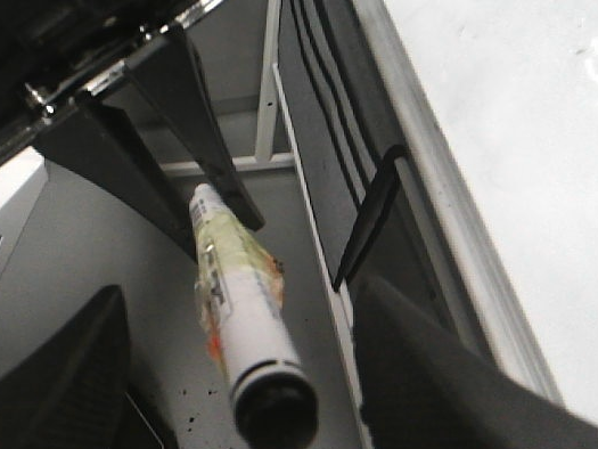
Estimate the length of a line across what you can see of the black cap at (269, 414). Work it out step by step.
True span ≈ 1.2 cm
Edge pixels: (235, 414), (317, 414)
Apparent span = 317 − 235 = 82 px
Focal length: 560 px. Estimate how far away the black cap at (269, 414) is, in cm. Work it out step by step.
Distance = focal length × true span ÷ apparent span = 560 × 1.2 ÷ 82 = 8.2 cm
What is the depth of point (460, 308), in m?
0.285
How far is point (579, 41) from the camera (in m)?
0.267
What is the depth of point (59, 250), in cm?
130.7
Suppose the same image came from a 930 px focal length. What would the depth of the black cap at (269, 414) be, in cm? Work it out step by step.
Distance = focal length × true span ÷ apparent span = 930 × 1.2 ÷ 82 = 13.6 cm
